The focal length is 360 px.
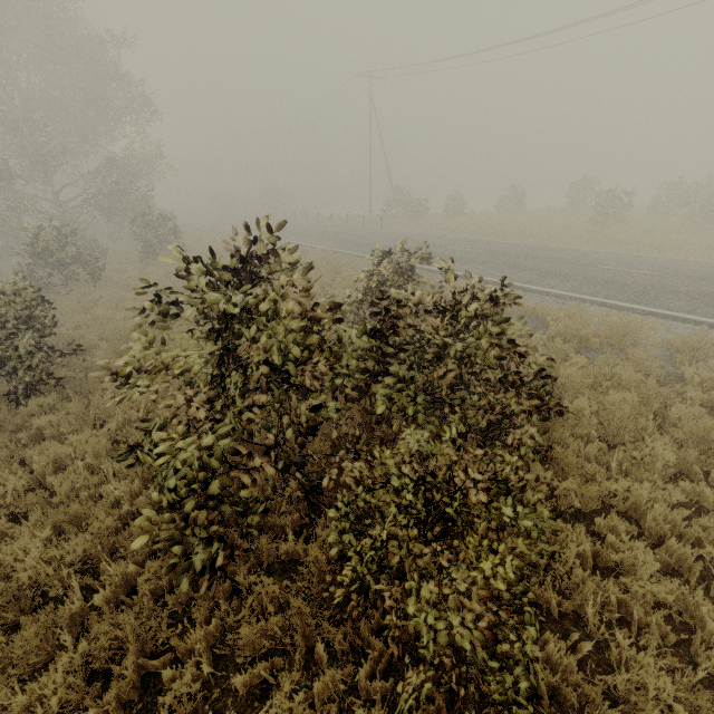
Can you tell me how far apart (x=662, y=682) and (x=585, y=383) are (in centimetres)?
476

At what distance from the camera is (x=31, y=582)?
3.91 meters

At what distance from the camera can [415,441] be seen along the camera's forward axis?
10.5ft

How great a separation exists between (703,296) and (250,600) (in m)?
13.8

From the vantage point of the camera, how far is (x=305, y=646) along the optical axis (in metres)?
3.56

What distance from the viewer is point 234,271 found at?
3.65 metres

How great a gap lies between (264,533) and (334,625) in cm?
147

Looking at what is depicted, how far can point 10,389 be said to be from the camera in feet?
23.9

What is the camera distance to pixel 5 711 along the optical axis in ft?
10.9

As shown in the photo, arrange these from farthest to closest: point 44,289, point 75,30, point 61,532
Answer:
point 75,30 → point 44,289 → point 61,532

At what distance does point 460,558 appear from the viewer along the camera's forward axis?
9.32 feet

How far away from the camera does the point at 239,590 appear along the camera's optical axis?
417cm

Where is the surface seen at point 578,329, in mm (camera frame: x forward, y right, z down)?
(8570, 5316, -656)

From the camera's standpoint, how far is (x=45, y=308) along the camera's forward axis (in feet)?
26.2

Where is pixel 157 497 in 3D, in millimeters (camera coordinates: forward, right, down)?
(3445, -1922, 1351)

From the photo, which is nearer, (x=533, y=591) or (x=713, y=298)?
(x=533, y=591)

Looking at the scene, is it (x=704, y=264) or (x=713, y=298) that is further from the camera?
(x=704, y=264)

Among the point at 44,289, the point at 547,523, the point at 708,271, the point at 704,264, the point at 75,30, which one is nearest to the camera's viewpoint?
the point at 547,523

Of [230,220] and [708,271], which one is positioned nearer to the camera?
[708,271]

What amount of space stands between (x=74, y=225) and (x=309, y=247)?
47.7ft

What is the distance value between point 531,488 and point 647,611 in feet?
7.14

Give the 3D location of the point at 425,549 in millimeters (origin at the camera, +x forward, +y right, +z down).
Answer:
(2738, 526, 1476)
